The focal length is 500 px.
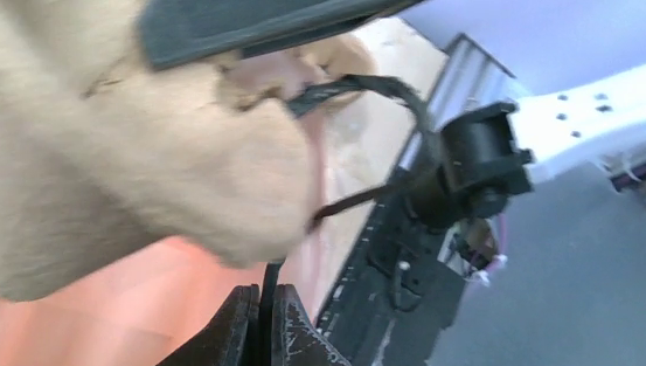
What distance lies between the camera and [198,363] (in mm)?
85

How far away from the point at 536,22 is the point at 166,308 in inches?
22.80

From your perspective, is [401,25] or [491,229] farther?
[401,25]

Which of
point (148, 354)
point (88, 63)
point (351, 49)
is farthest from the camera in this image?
point (351, 49)

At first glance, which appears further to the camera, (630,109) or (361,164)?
(361,164)

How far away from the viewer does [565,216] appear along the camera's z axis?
66.5cm

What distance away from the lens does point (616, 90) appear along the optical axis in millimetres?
405

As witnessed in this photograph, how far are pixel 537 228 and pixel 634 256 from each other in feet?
0.567

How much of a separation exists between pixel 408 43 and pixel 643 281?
0.441 m

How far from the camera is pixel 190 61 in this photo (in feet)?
0.435

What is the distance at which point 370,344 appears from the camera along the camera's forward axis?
461mm

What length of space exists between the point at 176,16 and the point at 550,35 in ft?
2.165

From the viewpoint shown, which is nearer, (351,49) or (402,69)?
(351,49)

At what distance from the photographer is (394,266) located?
1.662 ft

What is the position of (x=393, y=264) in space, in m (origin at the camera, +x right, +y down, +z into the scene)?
(0.070, 0.083, 0.507)

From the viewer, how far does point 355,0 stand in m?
0.136

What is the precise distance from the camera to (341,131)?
0.564 metres

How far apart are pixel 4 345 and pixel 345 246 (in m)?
0.303

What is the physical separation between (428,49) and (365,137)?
198 millimetres

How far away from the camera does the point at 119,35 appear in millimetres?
127

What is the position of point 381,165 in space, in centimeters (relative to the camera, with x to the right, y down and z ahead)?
(6.4, -1.9, 56.9)

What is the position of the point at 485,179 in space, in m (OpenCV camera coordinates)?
(0.134, -0.002, 0.426)

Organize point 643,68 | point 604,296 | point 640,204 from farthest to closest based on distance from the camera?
point 640,204 → point 604,296 → point 643,68
